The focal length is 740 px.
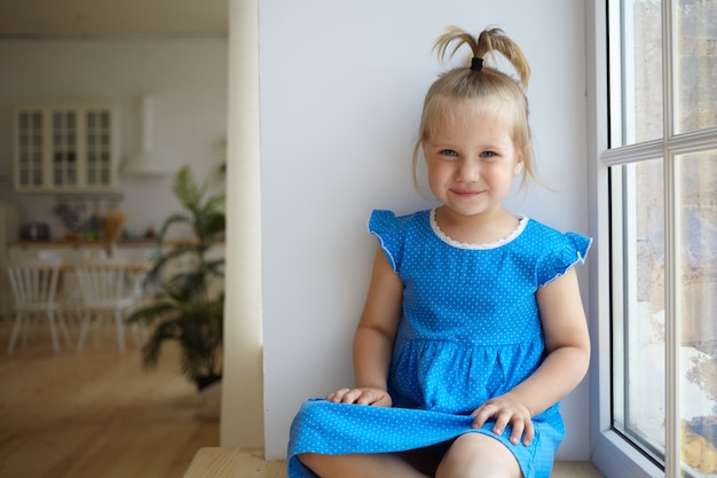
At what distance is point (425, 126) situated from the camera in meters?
1.27

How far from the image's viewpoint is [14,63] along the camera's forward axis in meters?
8.71

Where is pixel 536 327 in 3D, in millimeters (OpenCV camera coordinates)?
(310, 154, 1290)

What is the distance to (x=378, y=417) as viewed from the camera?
1113mm

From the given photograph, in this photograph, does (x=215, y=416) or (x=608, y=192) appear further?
(x=215, y=416)

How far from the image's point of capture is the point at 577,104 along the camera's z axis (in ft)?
4.63

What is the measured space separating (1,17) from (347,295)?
7906mm

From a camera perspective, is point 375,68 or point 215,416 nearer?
point 375,68

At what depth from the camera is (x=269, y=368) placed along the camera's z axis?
4.77ft

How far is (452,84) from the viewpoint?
1.23 m

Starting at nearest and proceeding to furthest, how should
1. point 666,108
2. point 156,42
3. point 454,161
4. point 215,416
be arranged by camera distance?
point 666,108, point 454,161, point 215,416, point 156,42

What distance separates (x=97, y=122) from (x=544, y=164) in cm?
813

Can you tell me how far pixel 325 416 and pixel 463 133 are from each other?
1.65 ft

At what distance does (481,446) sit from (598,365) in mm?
421

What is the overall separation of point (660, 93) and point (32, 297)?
21.5ft

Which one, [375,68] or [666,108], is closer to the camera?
[666,108]

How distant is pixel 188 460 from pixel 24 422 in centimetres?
127

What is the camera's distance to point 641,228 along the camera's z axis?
1.24 metres

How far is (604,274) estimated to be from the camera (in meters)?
1.36

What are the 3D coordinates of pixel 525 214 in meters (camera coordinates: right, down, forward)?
(0.32, -0.05, 1.42)

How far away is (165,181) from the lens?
8836 millimetres

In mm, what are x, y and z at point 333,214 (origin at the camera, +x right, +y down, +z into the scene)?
(-48, -47, 1433)

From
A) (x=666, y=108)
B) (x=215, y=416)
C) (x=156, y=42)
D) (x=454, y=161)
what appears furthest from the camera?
(x=156, y=42)
